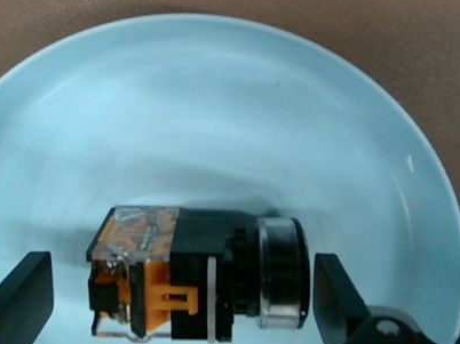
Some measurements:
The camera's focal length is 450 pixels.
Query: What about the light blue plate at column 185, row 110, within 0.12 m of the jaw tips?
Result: yes
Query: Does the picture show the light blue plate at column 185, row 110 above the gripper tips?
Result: yes
